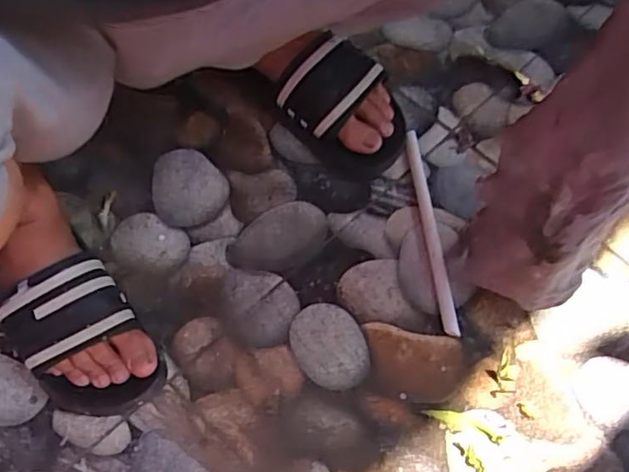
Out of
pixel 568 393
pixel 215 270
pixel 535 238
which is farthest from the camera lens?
pixel 215 270

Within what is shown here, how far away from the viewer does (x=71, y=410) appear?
19.17 inches

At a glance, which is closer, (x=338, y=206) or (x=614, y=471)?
(x=614, y=471)

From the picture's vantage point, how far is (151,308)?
564 millimetres

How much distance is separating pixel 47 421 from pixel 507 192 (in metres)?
0.43

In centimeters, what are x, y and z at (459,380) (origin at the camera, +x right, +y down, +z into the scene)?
(13.2, 13.3, 53.8)

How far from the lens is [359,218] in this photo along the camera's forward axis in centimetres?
62.7

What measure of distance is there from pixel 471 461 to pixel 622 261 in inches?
10.39

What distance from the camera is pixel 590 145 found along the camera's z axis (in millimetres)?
401

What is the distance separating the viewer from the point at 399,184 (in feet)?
2.14

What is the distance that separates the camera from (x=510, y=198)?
0.49m

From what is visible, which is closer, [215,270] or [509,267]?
[509,267]

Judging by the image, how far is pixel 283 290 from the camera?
580mm

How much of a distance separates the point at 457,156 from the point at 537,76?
0.508 ft

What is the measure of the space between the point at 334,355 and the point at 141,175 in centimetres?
28.0

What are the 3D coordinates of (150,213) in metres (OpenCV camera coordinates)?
(-0.168, -0.019, 0.622)

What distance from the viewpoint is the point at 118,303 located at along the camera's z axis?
0.54 meters

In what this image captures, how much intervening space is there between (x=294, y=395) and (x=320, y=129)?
28.1cm

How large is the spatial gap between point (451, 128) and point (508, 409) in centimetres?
31.9

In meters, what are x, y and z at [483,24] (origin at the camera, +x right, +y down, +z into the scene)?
(0.200, -0.242, 0.783)

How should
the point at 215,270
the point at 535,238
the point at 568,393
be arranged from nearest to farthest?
1. the point at 535,238
2. the point at 568,393
3. the point at 215,270

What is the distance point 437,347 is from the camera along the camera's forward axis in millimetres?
553

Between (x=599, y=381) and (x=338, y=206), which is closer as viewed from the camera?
(x=599, y=381)
